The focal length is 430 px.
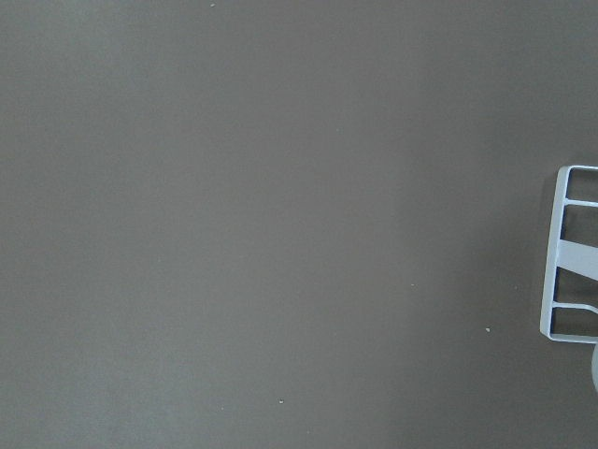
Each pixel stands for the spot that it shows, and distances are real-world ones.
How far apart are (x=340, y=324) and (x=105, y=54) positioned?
290mm

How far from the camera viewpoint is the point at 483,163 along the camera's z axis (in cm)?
33.2

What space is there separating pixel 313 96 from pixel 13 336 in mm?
330

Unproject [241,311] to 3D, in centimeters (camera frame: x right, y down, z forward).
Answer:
(-4.8, 6.9, 35.9)

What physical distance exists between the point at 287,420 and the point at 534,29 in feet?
1.187

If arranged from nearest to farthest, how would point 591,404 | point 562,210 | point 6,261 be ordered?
point 562,210, point 591,404, point 6,261

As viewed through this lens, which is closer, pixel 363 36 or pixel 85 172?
pixel 363 36

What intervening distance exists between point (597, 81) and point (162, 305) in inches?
15.00

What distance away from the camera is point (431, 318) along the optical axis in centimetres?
34.6

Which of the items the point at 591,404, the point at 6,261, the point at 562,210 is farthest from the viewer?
the point at 6,261

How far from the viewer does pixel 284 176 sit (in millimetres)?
347

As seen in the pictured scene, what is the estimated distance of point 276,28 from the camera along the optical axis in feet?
1.111

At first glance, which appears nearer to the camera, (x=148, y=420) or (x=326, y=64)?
(x=326, y=64)

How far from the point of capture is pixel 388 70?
333mm

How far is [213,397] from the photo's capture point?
36.7cm

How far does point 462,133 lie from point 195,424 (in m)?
0.323

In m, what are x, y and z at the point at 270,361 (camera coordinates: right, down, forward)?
(-0.024, 0.111, 0.360)

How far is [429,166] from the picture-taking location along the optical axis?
0.336 meters

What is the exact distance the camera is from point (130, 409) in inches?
14.76

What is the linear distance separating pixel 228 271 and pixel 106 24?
0.223 metres

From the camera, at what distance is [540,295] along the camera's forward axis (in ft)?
1.104

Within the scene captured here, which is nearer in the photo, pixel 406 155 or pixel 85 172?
pixel 406 155

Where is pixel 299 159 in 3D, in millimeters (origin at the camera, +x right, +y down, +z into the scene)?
(0, -54, 345)
